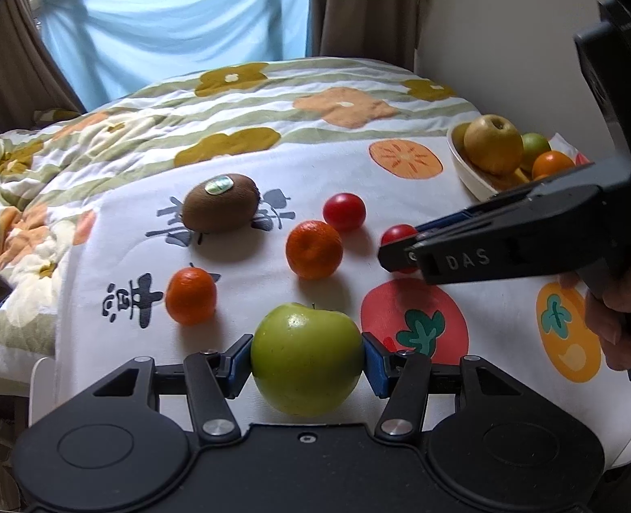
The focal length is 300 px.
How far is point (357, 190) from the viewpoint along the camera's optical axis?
0.910 ft

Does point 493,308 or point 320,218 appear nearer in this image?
point 493,308

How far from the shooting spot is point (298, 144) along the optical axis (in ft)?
2.116

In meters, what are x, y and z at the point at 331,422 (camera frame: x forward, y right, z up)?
(0.153, 0.009, -0.093)

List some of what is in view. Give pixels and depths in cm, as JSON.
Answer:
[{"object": "green apple", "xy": [307, 358], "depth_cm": 11.2}]

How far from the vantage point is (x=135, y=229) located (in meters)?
0.242

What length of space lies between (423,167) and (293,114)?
553mm

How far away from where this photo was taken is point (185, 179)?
287mm

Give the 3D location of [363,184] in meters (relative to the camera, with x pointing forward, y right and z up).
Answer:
(0.283, 0.047, 0.070)

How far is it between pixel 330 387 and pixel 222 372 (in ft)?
0.142

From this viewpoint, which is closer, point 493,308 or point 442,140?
point 493,308

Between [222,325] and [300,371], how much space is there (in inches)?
3.75

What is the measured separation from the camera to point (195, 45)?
3.644 feet

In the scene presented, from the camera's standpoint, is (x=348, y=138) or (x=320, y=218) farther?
(x=348, y=138)

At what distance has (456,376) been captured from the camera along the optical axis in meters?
0.088

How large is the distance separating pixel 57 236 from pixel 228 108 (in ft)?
1.932

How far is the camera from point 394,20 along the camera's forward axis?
3.687 feet

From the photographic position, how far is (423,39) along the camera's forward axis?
1.127 m
